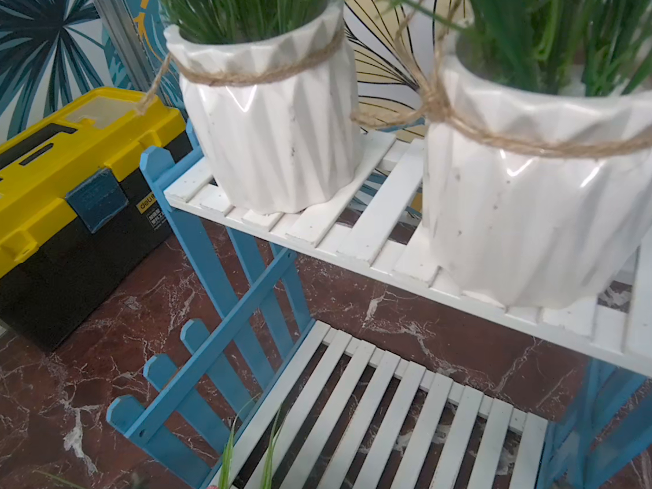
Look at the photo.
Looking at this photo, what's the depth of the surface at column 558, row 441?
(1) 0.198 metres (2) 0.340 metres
2
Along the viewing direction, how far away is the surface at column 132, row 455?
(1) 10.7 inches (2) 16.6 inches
2
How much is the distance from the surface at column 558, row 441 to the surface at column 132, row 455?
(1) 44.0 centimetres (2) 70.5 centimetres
1
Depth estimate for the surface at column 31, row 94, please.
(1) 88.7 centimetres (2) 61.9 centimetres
2
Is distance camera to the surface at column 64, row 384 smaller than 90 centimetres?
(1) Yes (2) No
1
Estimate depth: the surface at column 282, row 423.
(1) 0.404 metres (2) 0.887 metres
1
